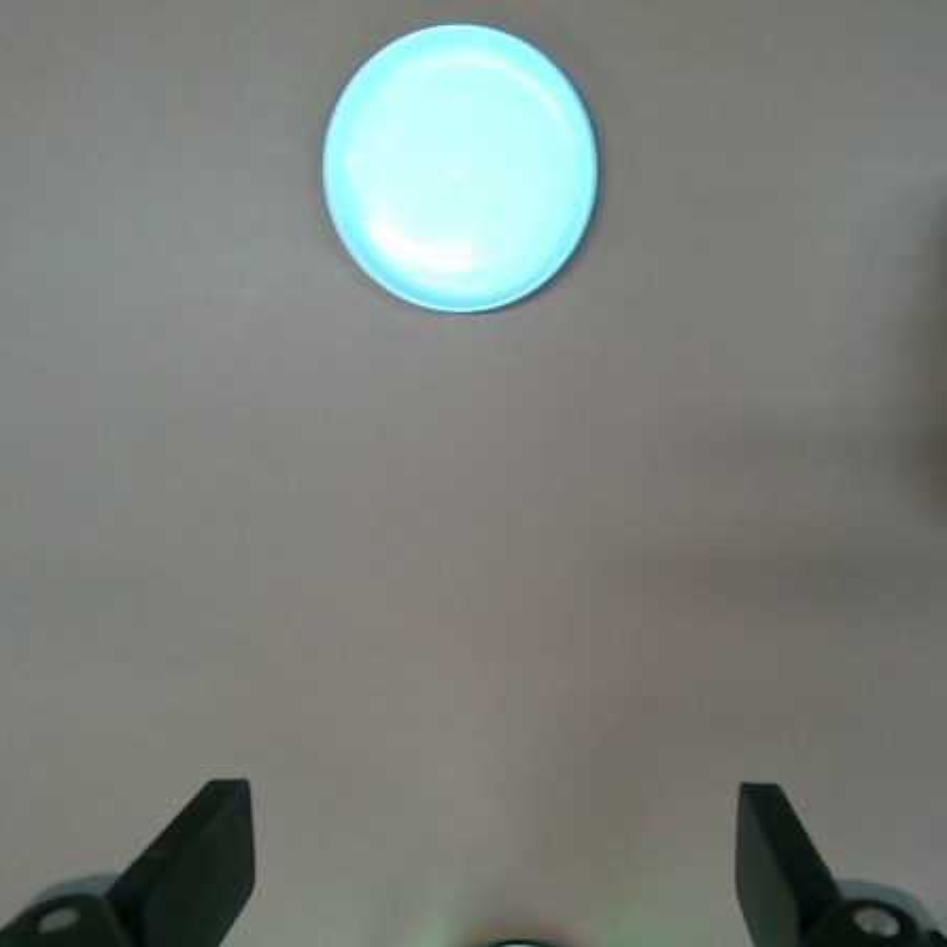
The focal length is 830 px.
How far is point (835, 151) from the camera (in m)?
0.57
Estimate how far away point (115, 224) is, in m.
0.59
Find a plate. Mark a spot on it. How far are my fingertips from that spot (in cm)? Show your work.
Where the fingertips would meet: at (494, 829), depth ~ 16.4 cm
Plate: at (461, 143), depth ~ 56.7 cm
Ahead = object depth - fingertip depth = 56.7 - 16.4 = 40.3 cm
Right of the fingertips ~ -4.8 cm
Down from the fingertips ~ -32.2 cm
Distance = sqrt(ahead**2 + right**2 + down**2) = sqrt(40.3**2 + (-4.8)**2 + (-32.2)**2) = 51.8 cm
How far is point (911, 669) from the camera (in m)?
0.65
